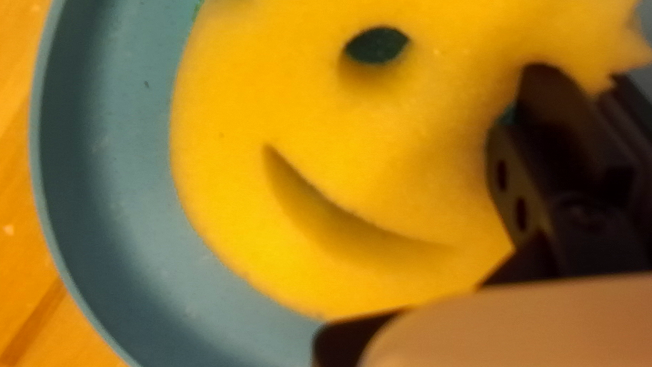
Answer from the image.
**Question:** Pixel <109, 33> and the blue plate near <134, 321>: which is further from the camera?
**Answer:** blue plate near <134, 321>

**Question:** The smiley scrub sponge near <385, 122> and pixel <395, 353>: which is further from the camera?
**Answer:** smiley scrub sponge near <385, 122>

